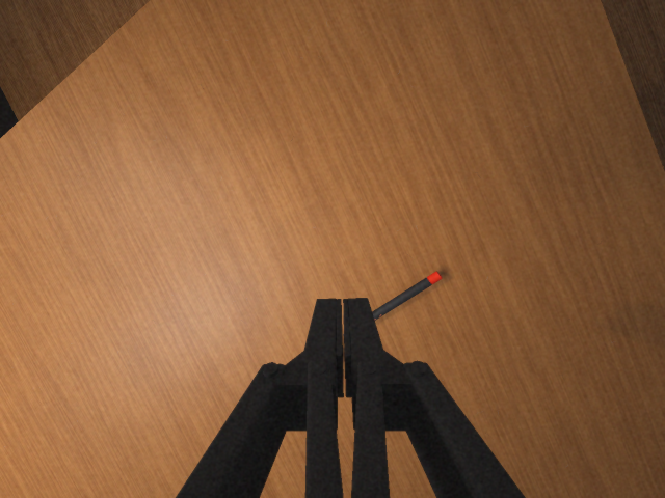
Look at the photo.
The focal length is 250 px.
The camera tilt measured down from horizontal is 75 deg.
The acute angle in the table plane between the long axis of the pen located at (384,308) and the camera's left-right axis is 38 deg.
